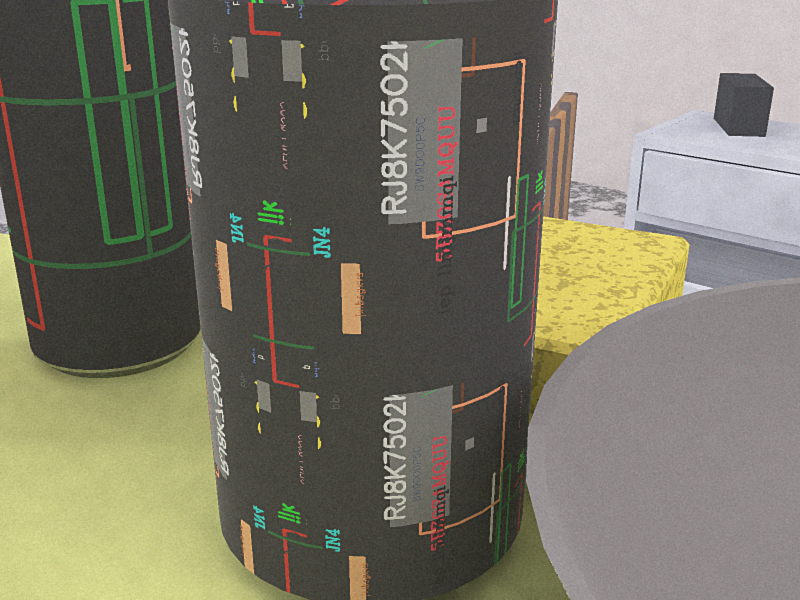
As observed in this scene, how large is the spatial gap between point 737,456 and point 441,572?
0.237ft

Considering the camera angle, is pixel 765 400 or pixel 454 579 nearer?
pixel 454 579

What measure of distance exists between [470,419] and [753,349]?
0.081 metres

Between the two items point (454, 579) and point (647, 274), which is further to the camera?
point (647, 274)

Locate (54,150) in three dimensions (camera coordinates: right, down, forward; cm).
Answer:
(-9.2, -4.0, 23.7)

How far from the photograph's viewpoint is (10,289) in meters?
0.332

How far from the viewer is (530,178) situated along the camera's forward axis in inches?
6.11

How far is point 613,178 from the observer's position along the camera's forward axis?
3.000 meters

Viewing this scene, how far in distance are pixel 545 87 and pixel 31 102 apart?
145 millimetres

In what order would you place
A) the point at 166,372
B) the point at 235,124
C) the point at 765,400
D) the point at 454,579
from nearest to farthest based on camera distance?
the point at 235,124, the point at 454,579, the point at 765,400, the point at 166,372

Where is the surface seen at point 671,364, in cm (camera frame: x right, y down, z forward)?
(6.0, 1.4, 19.5)

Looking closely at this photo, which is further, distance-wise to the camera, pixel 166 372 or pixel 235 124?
pixel 166 372

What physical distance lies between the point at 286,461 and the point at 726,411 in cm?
10.1

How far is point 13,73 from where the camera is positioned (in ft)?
0.755

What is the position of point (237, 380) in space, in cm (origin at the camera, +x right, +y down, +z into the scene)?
(-3.0, 1.5, 16.3)

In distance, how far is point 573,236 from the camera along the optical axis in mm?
276

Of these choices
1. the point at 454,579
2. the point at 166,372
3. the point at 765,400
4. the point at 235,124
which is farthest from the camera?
the point at 166,372

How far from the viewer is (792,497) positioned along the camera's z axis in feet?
0.642

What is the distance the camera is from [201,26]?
0.139 meters

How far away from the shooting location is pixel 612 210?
110.18 inches

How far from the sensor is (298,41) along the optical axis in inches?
5.17

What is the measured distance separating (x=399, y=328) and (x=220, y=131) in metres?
0.044

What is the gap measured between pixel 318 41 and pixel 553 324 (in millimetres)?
110
